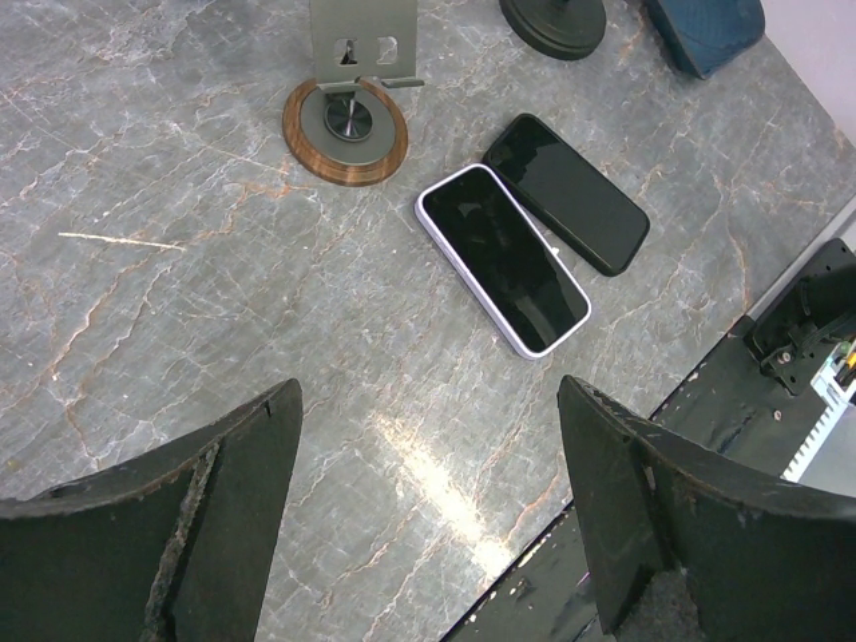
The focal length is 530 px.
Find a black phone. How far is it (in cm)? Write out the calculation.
Position in the image: (545, 174)
Endpoints: (500, 136), (635, 253)
Apparent size = √((635 - 500)² + (253 - 136)²) = 179 px
Actual size ≈ 15.0 cm
Distance from the camera = focal length · actual size / apparent size = 530 · 15.0 / 179 = 44.4 cm
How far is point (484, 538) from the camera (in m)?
0.343
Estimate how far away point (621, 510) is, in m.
0.100
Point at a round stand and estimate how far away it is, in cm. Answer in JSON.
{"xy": [566, 30], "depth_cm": 48.7}
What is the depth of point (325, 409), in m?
0.332
